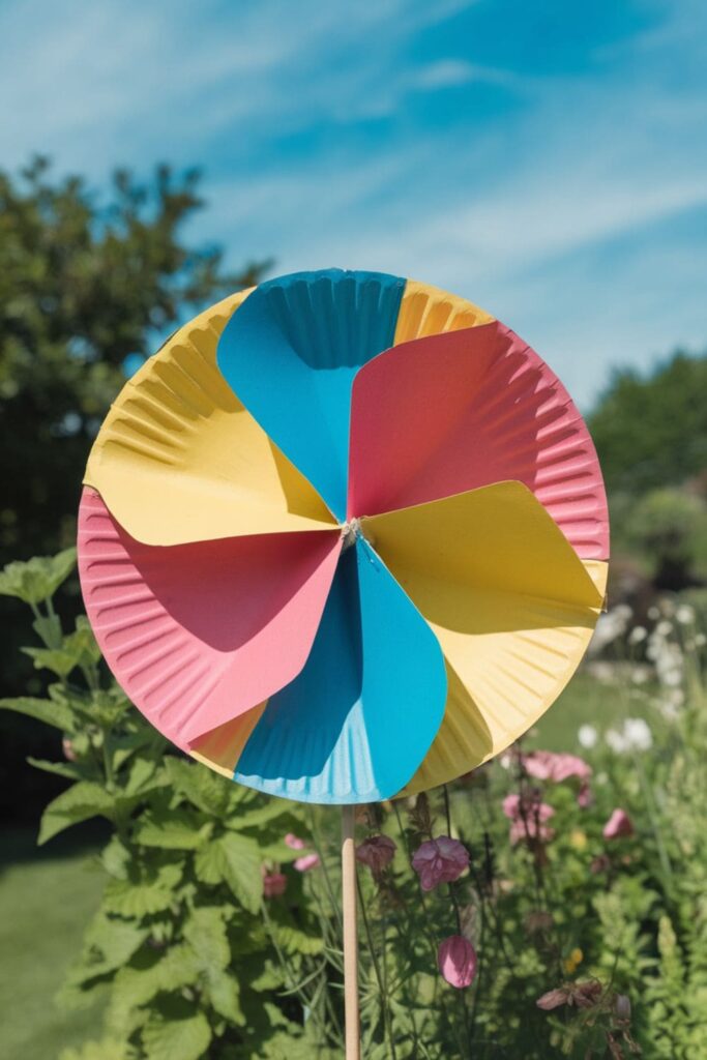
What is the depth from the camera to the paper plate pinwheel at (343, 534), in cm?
88.2
